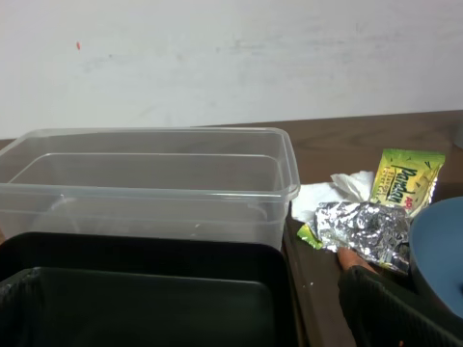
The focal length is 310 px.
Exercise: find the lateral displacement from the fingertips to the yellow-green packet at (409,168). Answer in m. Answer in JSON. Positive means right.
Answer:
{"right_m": 0.221}
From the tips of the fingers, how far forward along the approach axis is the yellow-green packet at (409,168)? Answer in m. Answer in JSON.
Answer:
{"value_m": 0.216}
